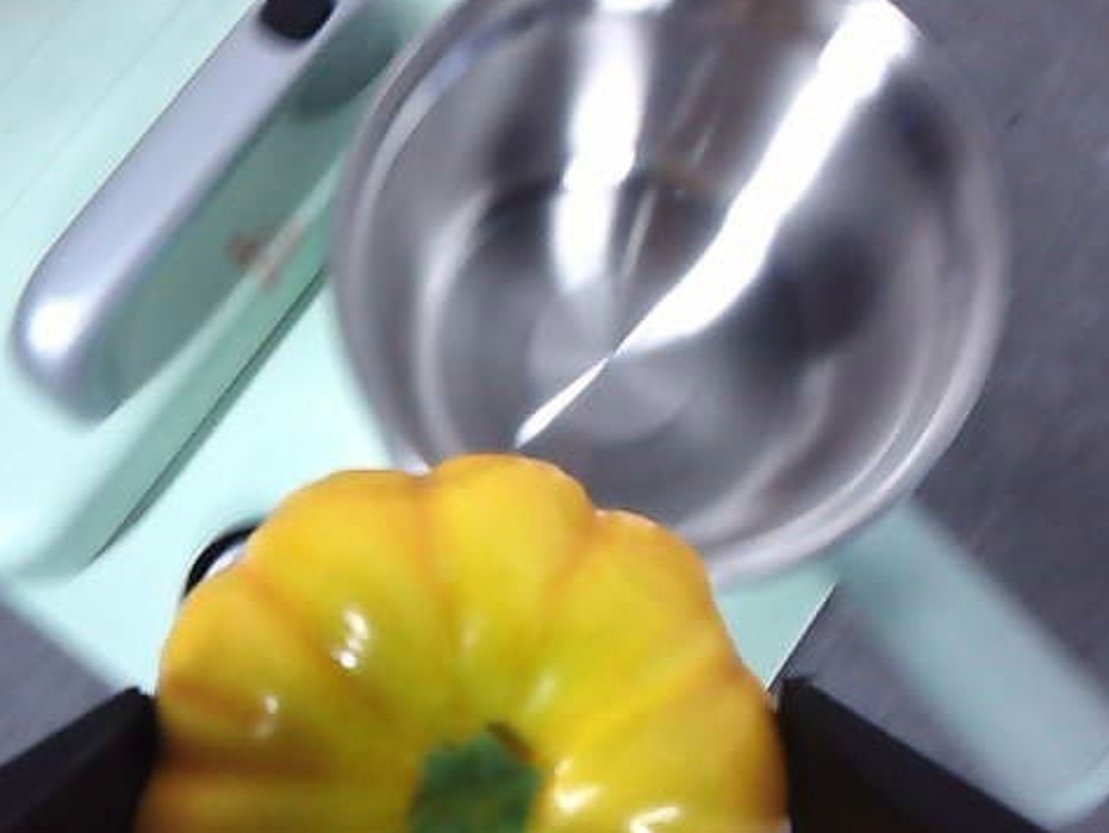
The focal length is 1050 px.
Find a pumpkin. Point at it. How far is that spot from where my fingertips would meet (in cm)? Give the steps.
Where the fingertips would meet: pixel (469, 720), depth ≈ 12.3 cm
Pumpkin: pixel (459, 707), depth ≈ 10.3 cm
Forward = object depth - fingertip depth = 10.3 - 12.3 = -2.0 cm
Right of the fingertips ≈ -0.1 cm
Down from the fingertips ≈ -0.6 cm
Total distance = sqrt(forward^2 + right^2 + down^2) = sqrt((-2.0)^2 + (-0.1)^2 + (-0.6)^2) = 2.1 cm
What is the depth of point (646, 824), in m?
0.100
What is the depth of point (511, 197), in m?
0.312
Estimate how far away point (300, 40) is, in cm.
27.2
